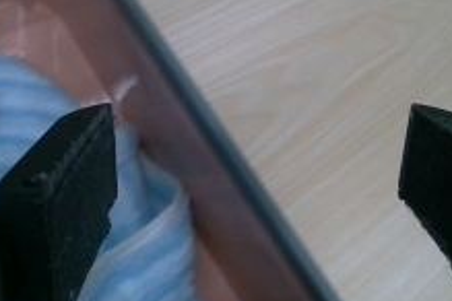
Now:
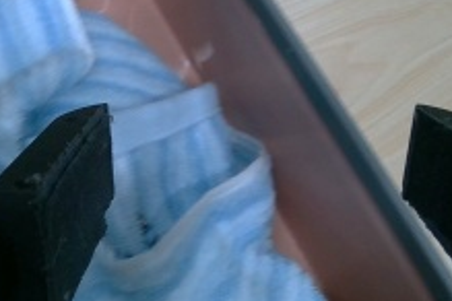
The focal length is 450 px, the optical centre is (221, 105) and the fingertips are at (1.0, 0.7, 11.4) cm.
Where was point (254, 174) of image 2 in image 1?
[166, 222]
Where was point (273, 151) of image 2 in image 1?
[191, 190]
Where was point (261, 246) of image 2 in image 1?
[177, 297]
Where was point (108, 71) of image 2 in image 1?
[10, 122]
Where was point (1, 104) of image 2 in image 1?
out of view
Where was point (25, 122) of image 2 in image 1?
out of view
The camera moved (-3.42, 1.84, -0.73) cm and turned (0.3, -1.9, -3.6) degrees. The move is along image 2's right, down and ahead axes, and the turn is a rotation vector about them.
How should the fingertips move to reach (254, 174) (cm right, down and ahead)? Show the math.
Same point in image 1: (166, 222)
Lens distortion: small
Without the rotation = (166, 222) rotated by (-0.3, 1.9, 3.6) degrees = (174, 221)
Parallax in x = 174 − 254 = -80 px
Pixels from centre = 174 − 221 = -47 px
Depth = (focal length × move right − pixels from centre × move ahead) / parallax = (450 × (-3.42) − (-47) × (-0.73)) / (-80) = (-1539 − 34.31) / (-80) = -1573.31 / (-80) = 19.7 cm
Right of the camera = (x − centre x) × depth / focal length = (254 − 221) × 19.7 / 450 = 1.4 cm
Down from the camera = (y − centre y) × depth / focal length = (174 − 105) × 19.7 / 450 = 3.0 cm
Offset = (right, down, depth) − fingertips = (1.4, 3.0, 19.7) − (1.0, 0.7, 11.4) = (0.4, 2.3, 8.3) cm
Between the fingers? no
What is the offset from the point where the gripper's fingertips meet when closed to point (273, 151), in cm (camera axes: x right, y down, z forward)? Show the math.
Same point in image 1: (191, 190)
Lens distortion: small
Without the rotation = (191, 190) rotated by (-0.3, 1.9, 3.6) degrees = (201, 191)
Parallax in x = 201 − 273 = -72 px
Pixels from centre = 201 − 221 = -20 px
Depth = (focal length × move right − pixels from centre × move ahead) / parallax = (450 × (-3.42) − (-20) × (-0.73)) / (-72) = (-1539 − 14.6) / (-72) = -1553.6 / (-72) = 21.6 cm
Right of the camera = (x − centre x) × depth / focal length = (273 − 221) × 21.6 / 450 = 2.5 cm
Down from the camera = (y − centre y) × depth / focal length = (151 − 105) × 21.6 / 450 = 2.2 cm
Offset = (right, down, depth) − fingertips = (2.5, 2.2, 21.6) − (1.0, 0.7, 11.4) = (1.5, 1.5, 10.2) cm
Between the fingers? no
